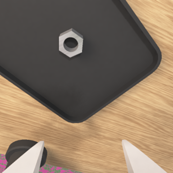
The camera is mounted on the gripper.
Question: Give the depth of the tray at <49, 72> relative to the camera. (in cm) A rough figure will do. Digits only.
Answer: 25

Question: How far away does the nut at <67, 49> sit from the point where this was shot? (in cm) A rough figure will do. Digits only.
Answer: 22

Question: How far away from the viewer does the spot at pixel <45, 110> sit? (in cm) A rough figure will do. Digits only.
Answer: 30

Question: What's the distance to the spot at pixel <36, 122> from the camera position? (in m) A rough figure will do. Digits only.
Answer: 0.31

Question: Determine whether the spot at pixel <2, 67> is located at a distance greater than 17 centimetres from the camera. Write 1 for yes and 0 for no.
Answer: 1

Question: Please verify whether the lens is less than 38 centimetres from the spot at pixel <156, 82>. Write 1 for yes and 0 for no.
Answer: 1

